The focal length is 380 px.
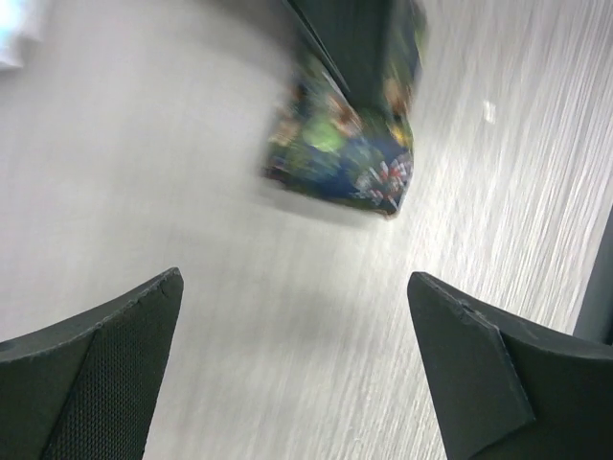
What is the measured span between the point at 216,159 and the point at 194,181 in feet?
0.07

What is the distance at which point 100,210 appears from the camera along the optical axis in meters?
0.24

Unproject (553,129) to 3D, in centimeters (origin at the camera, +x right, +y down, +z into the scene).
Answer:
(16.3, -6.8, 24.6)

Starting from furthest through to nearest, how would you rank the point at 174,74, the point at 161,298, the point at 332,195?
the point at 174,74
the point at 332,195
the point at 161,298

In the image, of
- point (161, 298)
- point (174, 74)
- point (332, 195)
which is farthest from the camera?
point (174, 74)

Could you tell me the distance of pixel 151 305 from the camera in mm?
119

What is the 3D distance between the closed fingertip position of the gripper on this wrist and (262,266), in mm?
100

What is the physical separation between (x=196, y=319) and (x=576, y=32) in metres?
0.31

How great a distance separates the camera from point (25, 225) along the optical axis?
0.801 ft

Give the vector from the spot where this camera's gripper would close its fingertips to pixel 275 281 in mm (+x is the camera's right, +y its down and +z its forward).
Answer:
(-18, 14, 97)

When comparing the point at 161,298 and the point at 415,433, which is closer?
the point at 161,298

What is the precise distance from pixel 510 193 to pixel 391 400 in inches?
6.23

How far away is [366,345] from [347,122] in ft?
0.47

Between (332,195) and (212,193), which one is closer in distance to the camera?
(332,195)

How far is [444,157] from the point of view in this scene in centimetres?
24.6

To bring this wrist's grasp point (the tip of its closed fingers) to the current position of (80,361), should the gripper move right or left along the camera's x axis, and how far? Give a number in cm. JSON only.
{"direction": "left", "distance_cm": 4.5}

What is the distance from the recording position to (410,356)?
0.815 feet

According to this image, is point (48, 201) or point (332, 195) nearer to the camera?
point (332, 195)

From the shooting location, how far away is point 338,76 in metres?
0.19

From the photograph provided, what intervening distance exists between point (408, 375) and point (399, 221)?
0.10 m

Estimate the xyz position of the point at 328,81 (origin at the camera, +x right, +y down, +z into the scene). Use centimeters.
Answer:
(1.1, -8.2, 20.5)

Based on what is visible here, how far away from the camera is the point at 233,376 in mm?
248

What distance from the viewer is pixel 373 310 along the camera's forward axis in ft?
0.81

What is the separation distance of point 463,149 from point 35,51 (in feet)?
0.94

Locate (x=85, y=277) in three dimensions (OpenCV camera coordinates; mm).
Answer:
(-146, 30, 245)

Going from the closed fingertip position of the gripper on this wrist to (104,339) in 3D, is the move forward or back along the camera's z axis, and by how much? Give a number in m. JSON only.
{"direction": "back", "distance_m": 0.060}

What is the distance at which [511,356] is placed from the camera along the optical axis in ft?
0.26
